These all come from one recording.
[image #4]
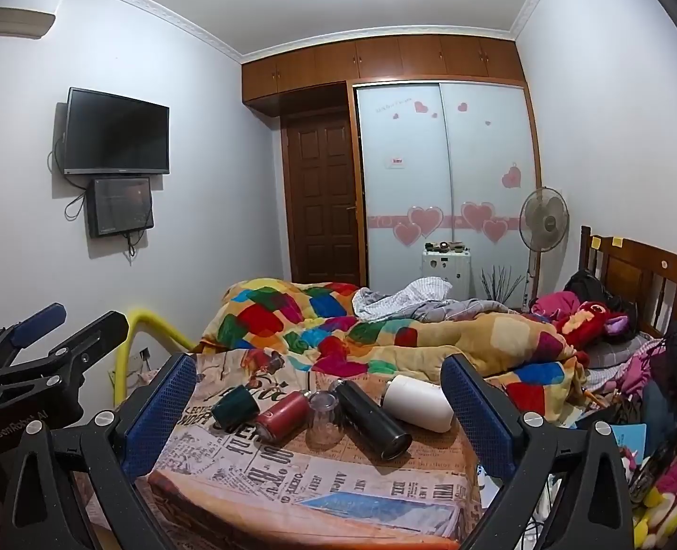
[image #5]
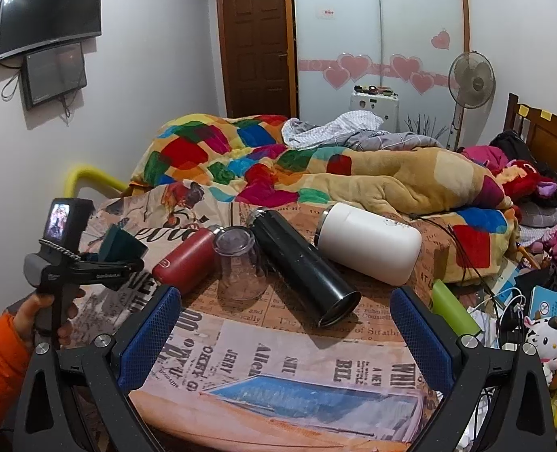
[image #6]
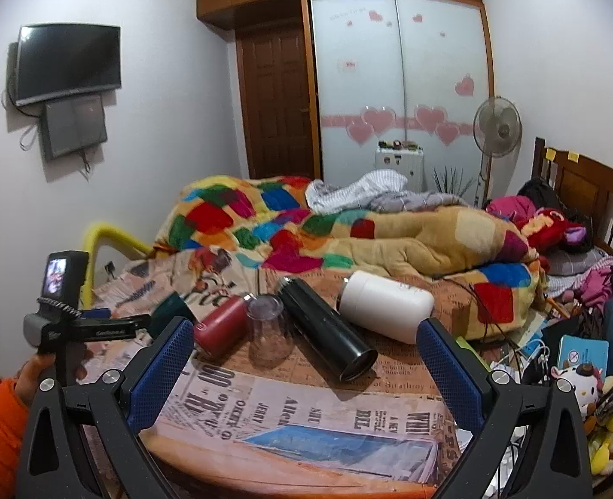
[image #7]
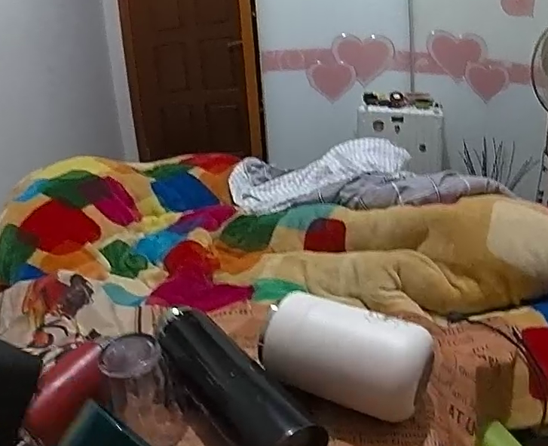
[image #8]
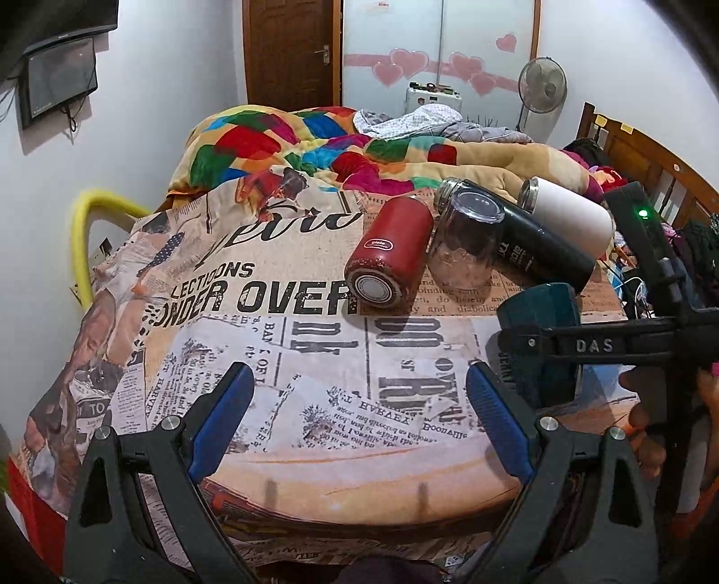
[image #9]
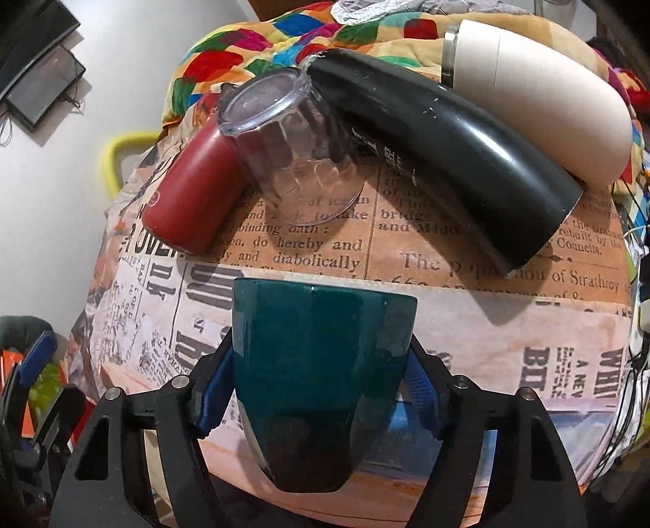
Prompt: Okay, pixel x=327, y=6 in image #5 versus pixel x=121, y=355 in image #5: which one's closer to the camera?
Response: pixel x=121, y=355 in image #5

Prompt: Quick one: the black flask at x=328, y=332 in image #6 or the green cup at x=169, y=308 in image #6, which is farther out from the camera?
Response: the green cup

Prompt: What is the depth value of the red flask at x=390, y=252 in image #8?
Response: 21.7 cm

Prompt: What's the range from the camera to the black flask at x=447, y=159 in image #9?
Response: 8.9 cm

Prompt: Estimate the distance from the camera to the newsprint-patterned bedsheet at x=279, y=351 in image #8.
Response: 22.6 cm

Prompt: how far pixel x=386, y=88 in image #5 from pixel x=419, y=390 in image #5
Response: 195.2 cm

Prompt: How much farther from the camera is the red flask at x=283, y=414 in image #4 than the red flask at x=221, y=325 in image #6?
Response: 10.6 cm

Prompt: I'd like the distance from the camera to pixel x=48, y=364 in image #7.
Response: 46.8 cm

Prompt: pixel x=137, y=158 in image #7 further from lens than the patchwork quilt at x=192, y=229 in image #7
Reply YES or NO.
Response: YES

